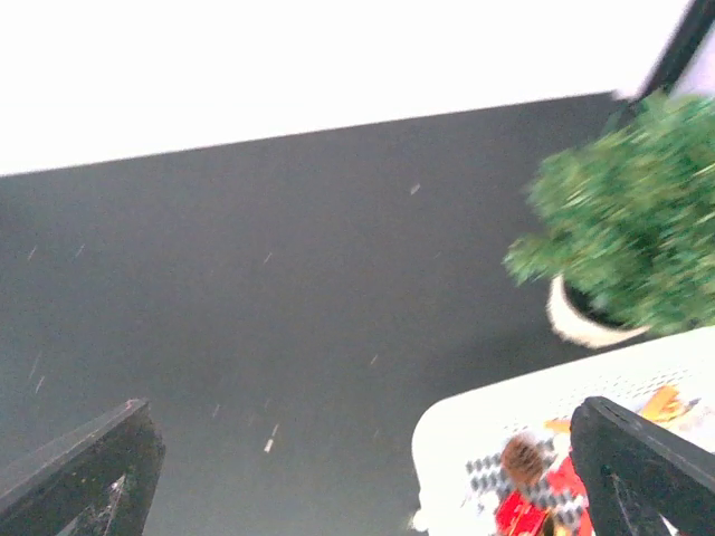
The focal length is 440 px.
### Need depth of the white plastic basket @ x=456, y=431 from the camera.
41 cm

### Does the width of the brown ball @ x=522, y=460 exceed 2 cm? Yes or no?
yes

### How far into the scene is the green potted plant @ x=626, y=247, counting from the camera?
32 cm

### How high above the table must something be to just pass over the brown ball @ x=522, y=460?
5 cm

